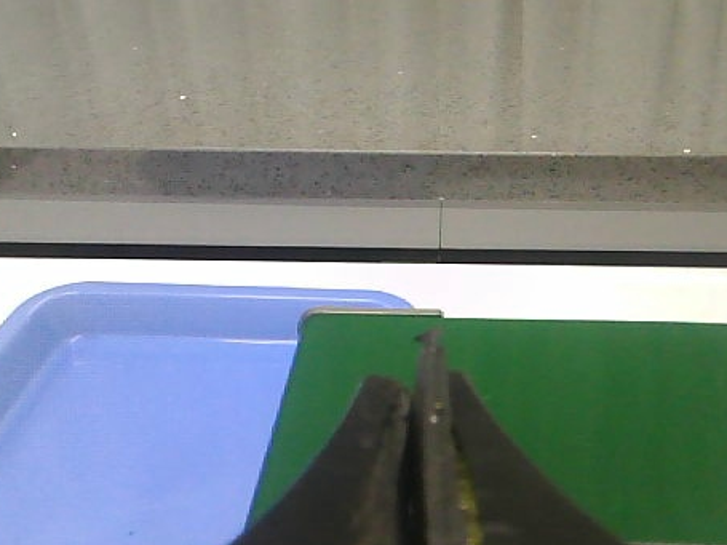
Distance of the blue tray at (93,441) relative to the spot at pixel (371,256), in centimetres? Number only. 25.5
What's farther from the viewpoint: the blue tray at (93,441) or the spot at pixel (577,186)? spot at pixel (577,186)
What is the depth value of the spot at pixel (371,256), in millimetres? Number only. 625
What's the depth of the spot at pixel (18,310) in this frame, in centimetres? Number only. 51.7
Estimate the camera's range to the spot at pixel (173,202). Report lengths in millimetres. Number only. 608
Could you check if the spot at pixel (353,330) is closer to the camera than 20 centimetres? no
